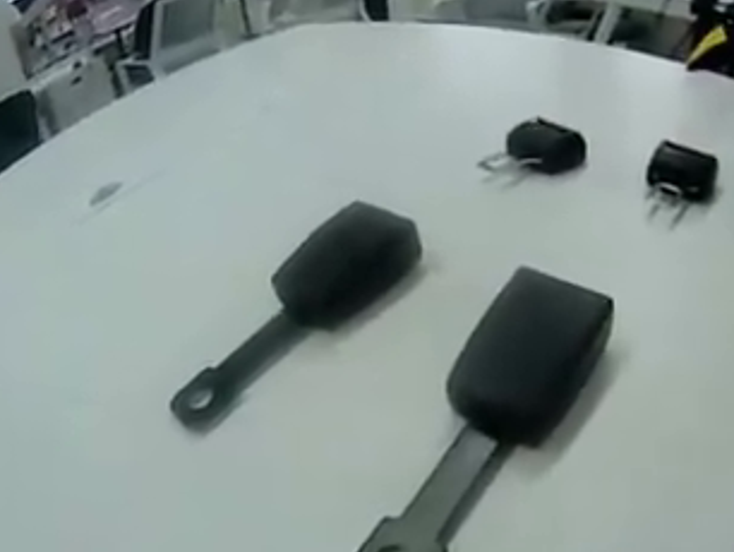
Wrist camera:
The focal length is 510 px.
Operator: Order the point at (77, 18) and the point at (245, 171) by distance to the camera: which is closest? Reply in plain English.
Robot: For the point at (77, 18) versus the point at (245, 171), closer to the camera is the point at (245, 171).
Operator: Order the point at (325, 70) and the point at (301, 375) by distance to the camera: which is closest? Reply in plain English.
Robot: For the point at (325, 70) versus the point at (301, 375), closer to the camera is the point at (301, 375).
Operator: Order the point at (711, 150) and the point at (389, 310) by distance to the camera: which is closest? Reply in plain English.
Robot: For the point at (711, 150) versus the point at (389, 310), closer to the camera is the point at (389, 310).
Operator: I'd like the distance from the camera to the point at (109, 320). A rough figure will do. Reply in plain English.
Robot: The distance from the camera to the point at (109, 320) is 303 mm.
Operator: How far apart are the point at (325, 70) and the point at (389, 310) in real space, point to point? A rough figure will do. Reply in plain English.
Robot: As the crow flies, the point at (325, 70) to the point at (389, 310) is 507 mm.
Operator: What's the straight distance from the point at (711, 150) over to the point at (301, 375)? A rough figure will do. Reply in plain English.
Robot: The point at (711, 150) and the point at (301, 375) are 399 mm apart.
